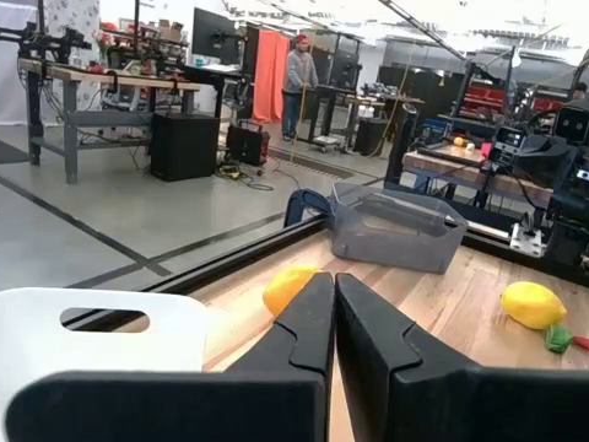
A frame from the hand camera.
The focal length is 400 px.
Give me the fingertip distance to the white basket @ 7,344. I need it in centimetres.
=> around 25.3 centimetres
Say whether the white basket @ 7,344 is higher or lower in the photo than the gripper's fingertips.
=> lower
